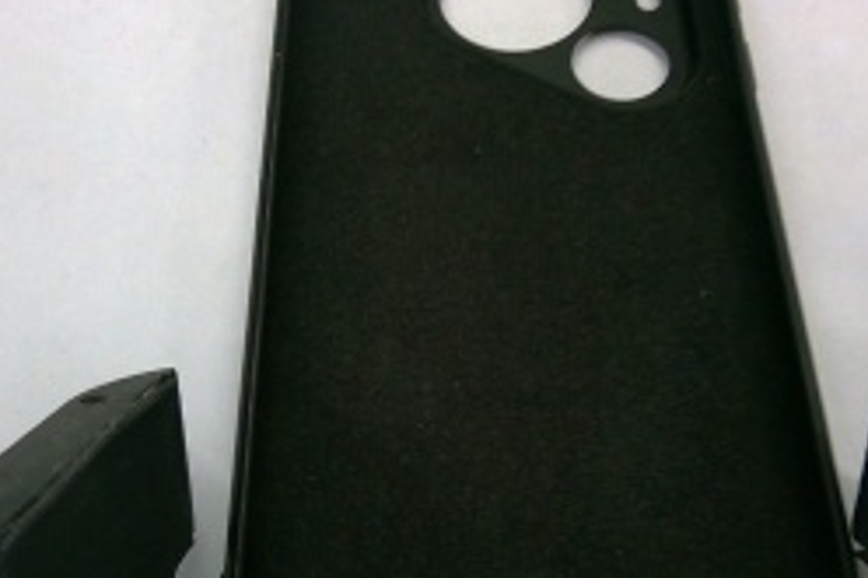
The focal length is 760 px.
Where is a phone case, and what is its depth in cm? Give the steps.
Position in the image: (537, 369)
Endpoints: (250, 353), (810, 353)
Apparent size = 810 - 250 = 560 px
True size ~ 8.4 cm
Depth = focal length * true size / apparent size = 760 * 8.4 / 560 = 11.4 cm
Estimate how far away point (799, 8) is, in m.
0.141
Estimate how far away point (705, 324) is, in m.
0.117
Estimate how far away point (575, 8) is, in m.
0.143
